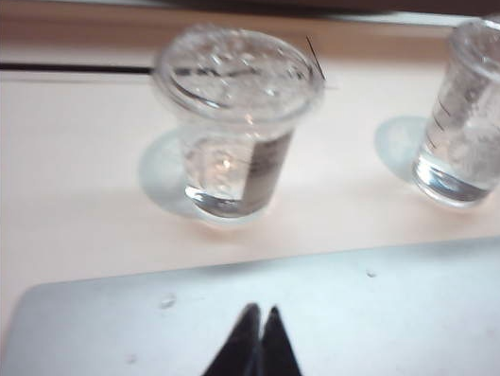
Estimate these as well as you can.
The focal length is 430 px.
The approach depth from the fingertips to the cup at x=235, y=124 is about 13.5 cm.
In this image, the cup at x=235, y=124 sits on the gripper's left.
The depth of the laptop lid at x=298, y=309 is 23.3 cm.
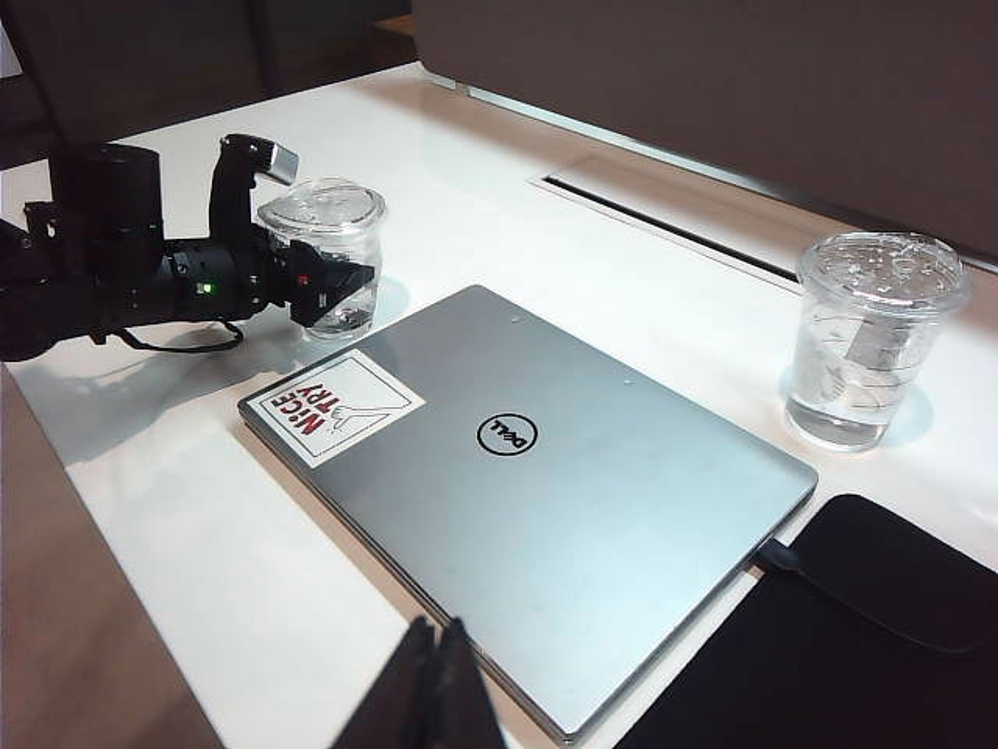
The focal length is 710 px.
The approach depth from the fingertips to the silver Dell laptop at x=530, y=486 is about 27.0 cm.
In this image, the silver Dell laptop at x=530, y=486 sits on the gripper's right.
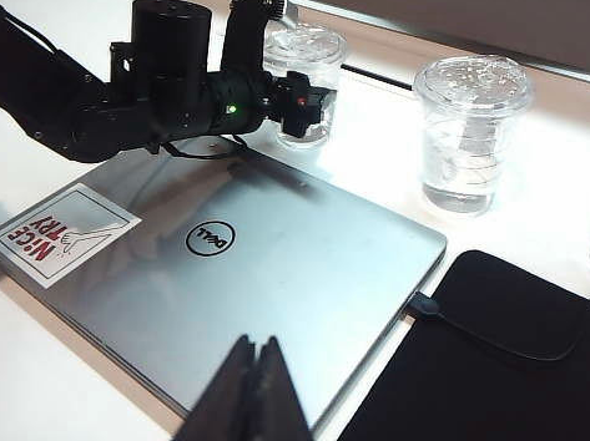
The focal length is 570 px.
The approach depth from the fingertips to the silver Dell laptop at x=282, y=279 is about 24.9 cm.
